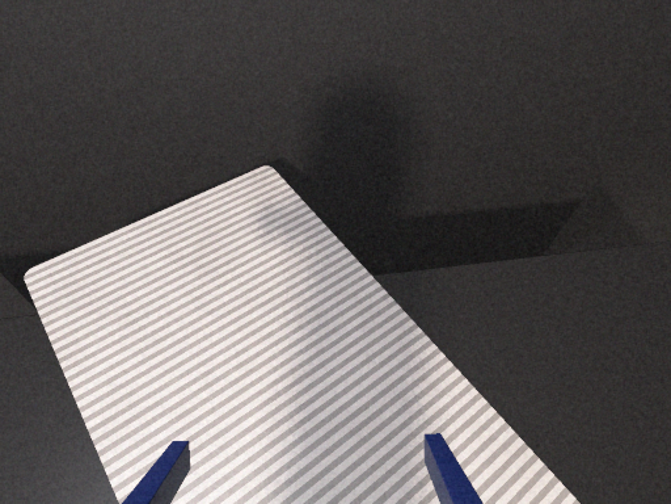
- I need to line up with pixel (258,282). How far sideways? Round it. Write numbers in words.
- Left: six centimetres
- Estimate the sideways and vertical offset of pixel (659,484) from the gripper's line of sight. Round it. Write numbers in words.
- Right: twenty-six centimetres, down: thirteen centimetres
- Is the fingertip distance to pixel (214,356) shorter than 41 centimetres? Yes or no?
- Yes
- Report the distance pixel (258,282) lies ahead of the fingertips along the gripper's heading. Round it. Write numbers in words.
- Thirty centimetres
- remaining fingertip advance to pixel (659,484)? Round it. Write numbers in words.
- Twenty centimetres
